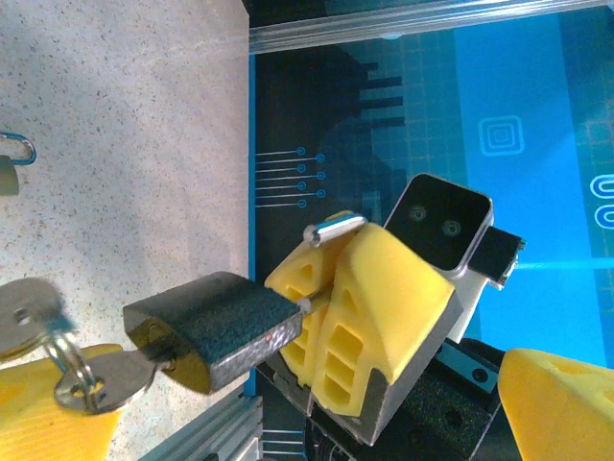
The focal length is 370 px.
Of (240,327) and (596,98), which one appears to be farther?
(596,98)

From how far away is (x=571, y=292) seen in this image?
0.633 m

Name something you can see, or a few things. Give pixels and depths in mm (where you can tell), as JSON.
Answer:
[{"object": "ring", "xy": [87, 379]}, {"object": "silver key", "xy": [120, 373]}, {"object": "dark grey metal padlock", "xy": [211, 326], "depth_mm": 73}, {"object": "table", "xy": [125, 115], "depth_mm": 349}]

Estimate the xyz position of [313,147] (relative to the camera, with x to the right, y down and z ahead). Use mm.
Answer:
(13, -167, 758)

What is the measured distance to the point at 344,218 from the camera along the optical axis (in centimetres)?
9.5

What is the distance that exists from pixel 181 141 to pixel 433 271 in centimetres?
41.5

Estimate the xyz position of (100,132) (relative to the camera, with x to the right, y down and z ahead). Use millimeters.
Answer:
(-176, -83, 315)

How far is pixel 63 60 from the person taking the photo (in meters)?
0.280

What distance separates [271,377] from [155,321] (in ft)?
0.271

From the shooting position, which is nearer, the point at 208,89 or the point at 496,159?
the point at 208,89

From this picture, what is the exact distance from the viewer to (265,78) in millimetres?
804

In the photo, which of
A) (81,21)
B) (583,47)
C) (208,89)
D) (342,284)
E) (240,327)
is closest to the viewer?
(240,327)

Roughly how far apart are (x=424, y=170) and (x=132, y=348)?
0.578 meters

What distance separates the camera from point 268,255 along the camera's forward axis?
0.740m

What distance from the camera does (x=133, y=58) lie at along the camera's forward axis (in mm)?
367

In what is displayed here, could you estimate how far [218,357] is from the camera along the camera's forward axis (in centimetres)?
6.7

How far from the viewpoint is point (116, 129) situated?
0.336 meters
